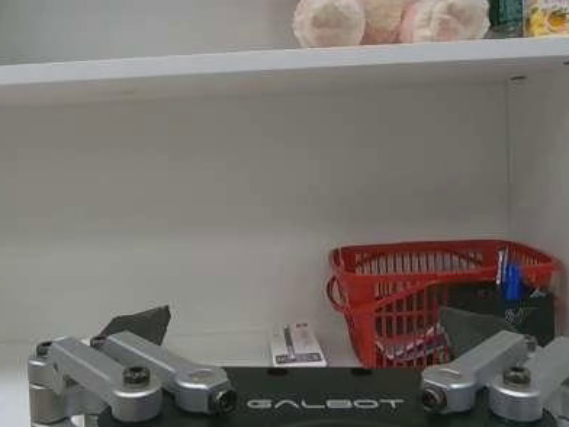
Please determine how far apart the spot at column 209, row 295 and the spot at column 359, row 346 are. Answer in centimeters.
24.1 cm
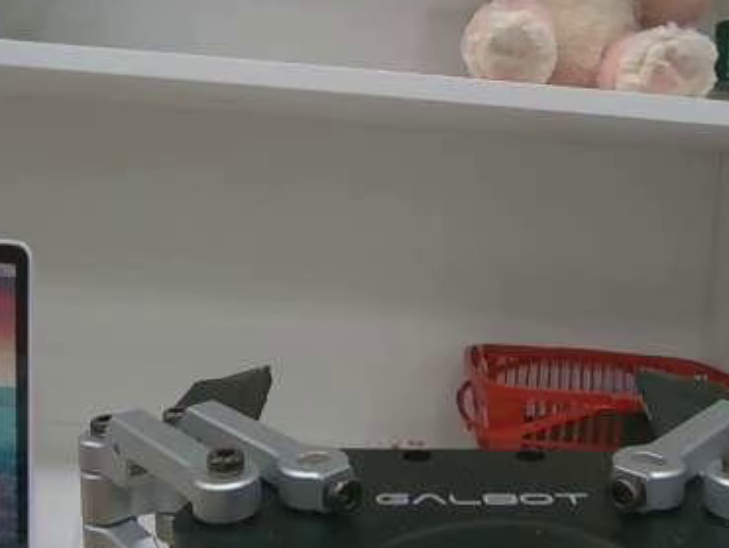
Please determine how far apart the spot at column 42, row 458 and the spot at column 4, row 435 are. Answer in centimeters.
25.5 cm
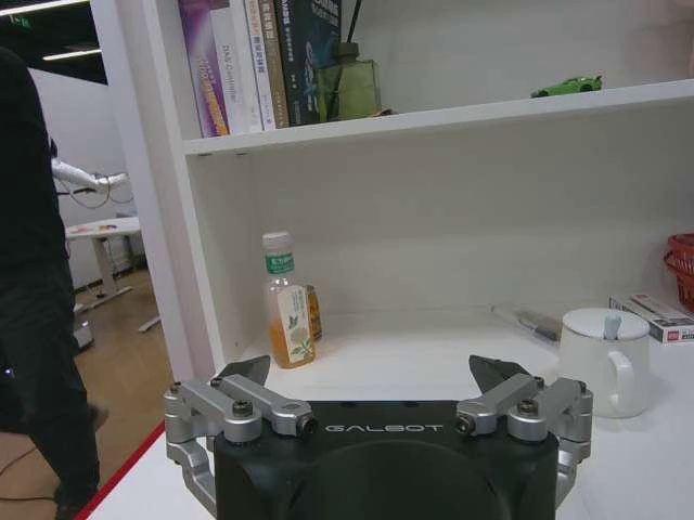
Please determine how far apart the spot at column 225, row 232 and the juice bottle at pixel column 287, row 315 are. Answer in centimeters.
17.4 cm
